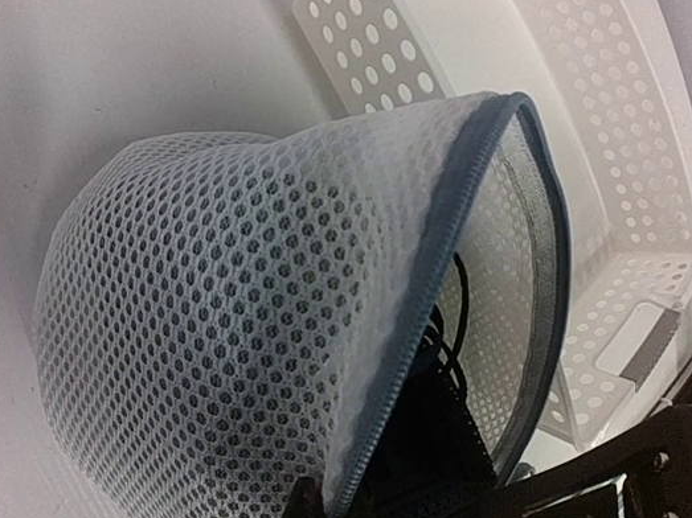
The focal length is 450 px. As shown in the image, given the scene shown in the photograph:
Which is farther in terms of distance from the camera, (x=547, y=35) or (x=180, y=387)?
(x=547, y=35)

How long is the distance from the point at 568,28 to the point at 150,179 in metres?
0.317

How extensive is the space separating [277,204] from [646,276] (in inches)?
12.85

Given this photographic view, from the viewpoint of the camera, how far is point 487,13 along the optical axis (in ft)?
0.931

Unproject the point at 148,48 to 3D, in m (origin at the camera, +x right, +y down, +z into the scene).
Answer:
(-0.093, -0.101, 0.186)

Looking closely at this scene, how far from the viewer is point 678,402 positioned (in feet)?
1.338

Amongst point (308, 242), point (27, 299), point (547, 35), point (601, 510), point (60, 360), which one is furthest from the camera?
point (547, 35)

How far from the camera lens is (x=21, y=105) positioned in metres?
0.160

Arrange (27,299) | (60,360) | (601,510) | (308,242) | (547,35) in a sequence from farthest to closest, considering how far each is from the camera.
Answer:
(547,35) → (27,299) → (60,360) → (601,510) → (308,242)

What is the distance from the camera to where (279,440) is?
97 millimetres

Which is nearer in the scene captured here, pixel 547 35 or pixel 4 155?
pixel 4 155

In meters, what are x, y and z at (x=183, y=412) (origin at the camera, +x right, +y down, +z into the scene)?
(-0.042, 0.040, 0.108)

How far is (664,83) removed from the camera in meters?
0.423

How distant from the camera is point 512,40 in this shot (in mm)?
294

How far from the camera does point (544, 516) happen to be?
0.121 meters

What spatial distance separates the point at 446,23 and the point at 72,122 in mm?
231

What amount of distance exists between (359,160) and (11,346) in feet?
0.570

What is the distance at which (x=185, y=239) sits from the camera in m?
0.107

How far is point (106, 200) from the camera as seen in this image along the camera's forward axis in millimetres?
129

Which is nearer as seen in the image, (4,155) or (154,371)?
(154,371)

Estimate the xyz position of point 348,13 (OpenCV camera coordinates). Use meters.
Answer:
(0.002, -0.114, 0.190)

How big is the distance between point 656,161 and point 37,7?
41.0 cm

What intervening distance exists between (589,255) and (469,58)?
0.182 meters
